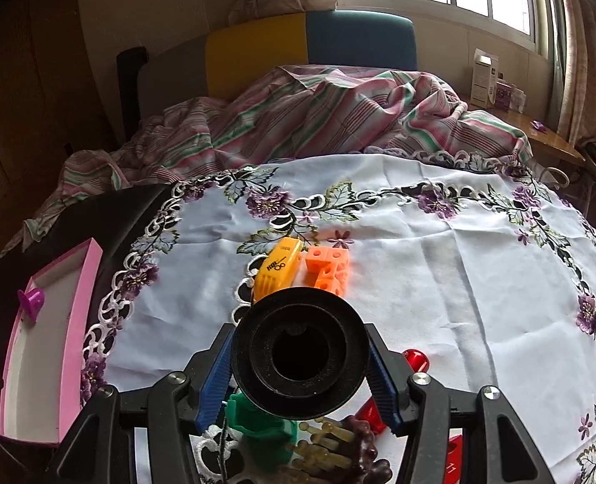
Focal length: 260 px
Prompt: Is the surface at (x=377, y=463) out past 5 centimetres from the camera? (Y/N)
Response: Y

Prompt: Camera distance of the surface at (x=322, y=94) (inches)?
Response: 19.4 inches or so.

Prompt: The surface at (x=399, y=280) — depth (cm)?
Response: The depth is 23.9 centimetres.

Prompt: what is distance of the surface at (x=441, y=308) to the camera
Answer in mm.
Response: About 209 millimetres.

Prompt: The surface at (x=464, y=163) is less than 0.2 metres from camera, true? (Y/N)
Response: N

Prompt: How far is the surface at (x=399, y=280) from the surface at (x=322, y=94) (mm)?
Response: I'd say 443 millimetres.

